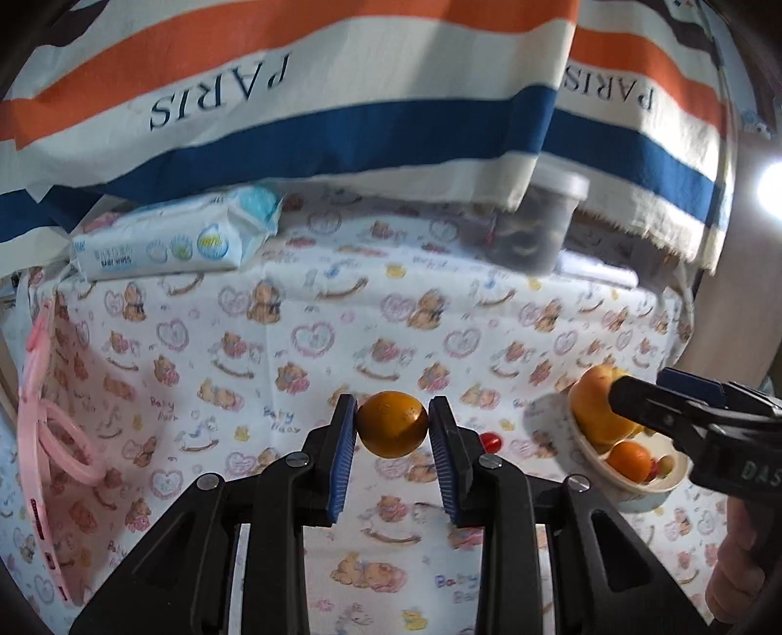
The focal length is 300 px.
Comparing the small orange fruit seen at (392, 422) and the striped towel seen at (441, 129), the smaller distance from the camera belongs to the small orange fruit.
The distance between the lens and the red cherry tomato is 24.6cm.
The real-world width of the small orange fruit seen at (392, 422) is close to 2.7cm.
